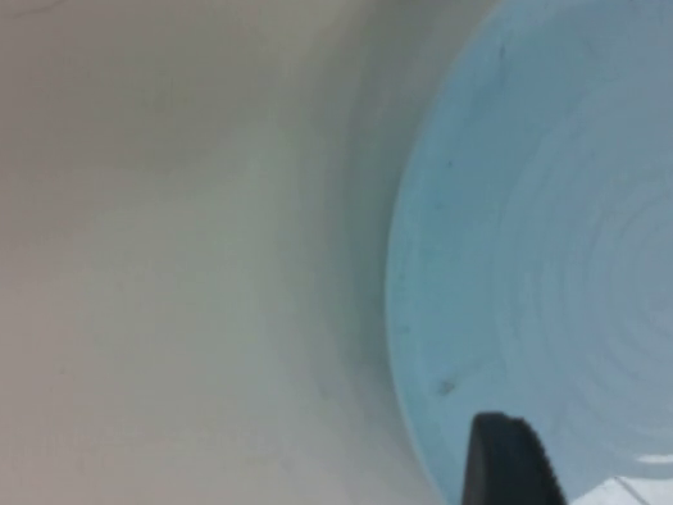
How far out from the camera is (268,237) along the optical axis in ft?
0.551

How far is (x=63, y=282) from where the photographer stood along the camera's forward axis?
0.155 metres

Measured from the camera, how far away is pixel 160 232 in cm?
16.0

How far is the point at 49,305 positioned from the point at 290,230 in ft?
0.169

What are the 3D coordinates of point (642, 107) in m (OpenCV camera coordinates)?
(0.074, -0.035, 0.192)

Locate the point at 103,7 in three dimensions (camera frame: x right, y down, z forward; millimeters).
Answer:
(-45, -47, 153)

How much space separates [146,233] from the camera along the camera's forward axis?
6.28 inches

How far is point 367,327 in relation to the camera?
17.5 centimetres

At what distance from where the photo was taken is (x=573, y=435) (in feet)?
0.618

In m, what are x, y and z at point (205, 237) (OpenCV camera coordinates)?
(-0.028, -0.003, 0.163)

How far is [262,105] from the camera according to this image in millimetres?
164

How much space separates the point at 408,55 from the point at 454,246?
0.044m

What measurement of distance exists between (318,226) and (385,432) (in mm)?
50

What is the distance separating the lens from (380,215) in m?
0.175

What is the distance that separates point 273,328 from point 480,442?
0.247 feet

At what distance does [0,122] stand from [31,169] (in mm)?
10

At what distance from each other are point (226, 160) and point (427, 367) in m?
0.065

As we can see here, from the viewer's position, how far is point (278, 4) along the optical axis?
16.4cm
